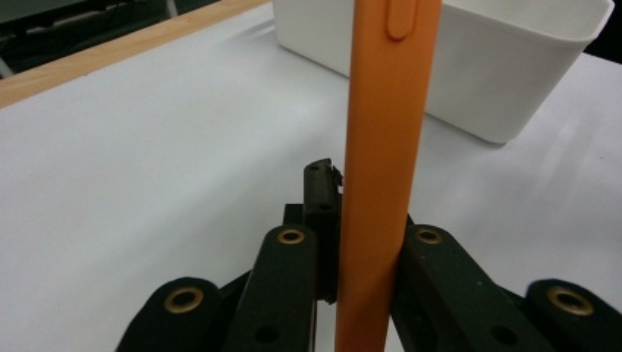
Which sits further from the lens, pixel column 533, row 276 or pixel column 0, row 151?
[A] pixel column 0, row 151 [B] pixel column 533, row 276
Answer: [A]
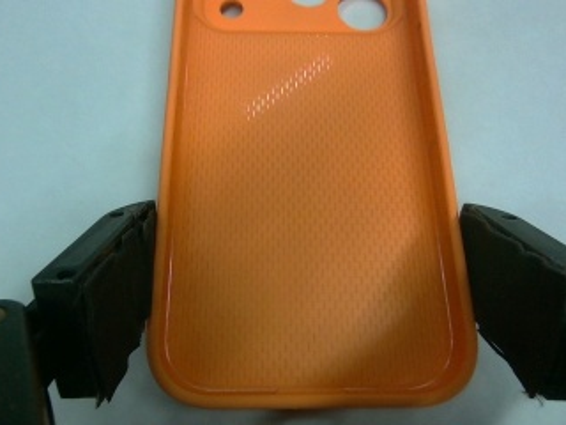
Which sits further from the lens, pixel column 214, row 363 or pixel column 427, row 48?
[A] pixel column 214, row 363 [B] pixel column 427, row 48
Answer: [B]
